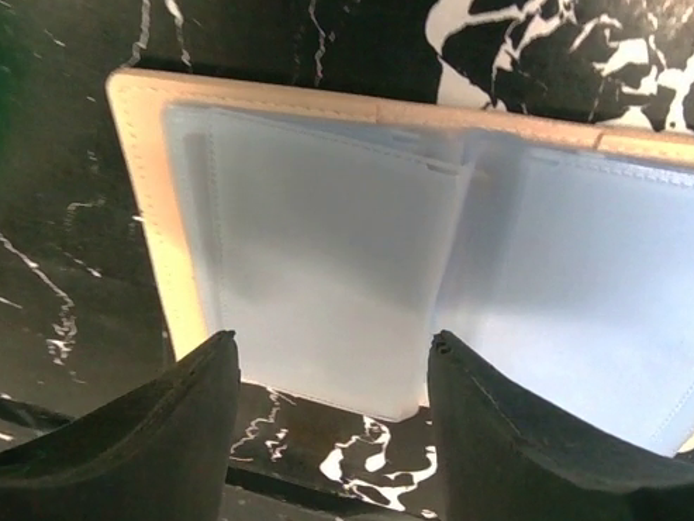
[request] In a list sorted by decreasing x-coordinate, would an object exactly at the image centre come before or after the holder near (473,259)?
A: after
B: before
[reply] A
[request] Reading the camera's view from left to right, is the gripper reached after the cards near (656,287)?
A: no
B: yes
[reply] A
